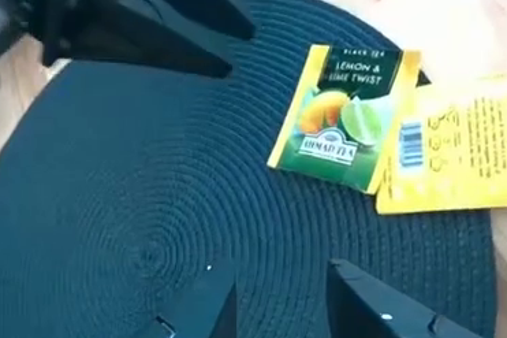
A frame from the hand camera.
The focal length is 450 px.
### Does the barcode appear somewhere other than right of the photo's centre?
No

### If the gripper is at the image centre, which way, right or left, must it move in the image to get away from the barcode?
Left

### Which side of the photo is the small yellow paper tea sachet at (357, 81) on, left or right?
Right

